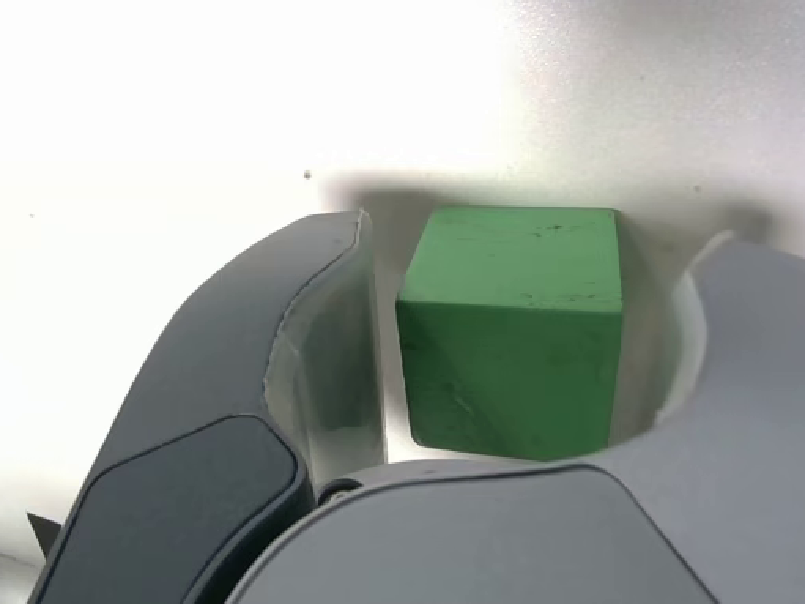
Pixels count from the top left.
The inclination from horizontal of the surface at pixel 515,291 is 89 degrees.
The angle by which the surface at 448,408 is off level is 4 degrees.
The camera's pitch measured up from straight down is 38 degrees.
